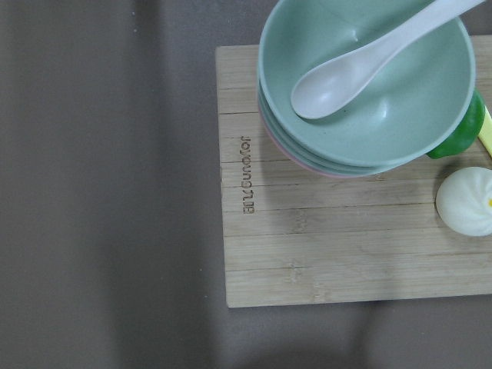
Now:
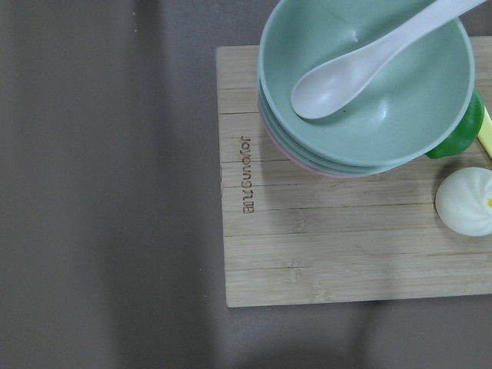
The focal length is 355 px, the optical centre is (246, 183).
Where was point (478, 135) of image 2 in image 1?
[479, 135]
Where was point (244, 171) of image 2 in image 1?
[244, 171]
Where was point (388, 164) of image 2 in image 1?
[389, 164]
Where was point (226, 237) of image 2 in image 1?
[226, 237]
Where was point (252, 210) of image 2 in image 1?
[252, 210]
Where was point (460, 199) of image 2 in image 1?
[461, 199]
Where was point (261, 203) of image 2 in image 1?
[261, 203]
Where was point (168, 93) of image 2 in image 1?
[168, 93]
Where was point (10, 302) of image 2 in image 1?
[10, 303]
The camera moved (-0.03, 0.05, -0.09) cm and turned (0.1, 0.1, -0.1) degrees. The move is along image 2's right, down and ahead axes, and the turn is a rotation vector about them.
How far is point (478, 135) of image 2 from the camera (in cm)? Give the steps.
In image 1: (479, 135)
Lens distortion: small
Corrected for the turn = (479, 135) rotated by (-0.1, -0.1, 0.1) degrees = (478, 136)
Parallax in y = 136 - 135 = 1 px, too small to triangulate
Estimated depth ~ 32.2 cm
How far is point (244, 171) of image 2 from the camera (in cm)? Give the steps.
In image 1: (244, 171)
Lens distortion: small
Corrected for the turn = (244, 171) rotated by (-0.1, -0.1, 0.1) degrees = (243, 172)
Parallax in x = 243 - 244 = -1 px, too small to triangulate
Estimated depth ~ 32.3 cm
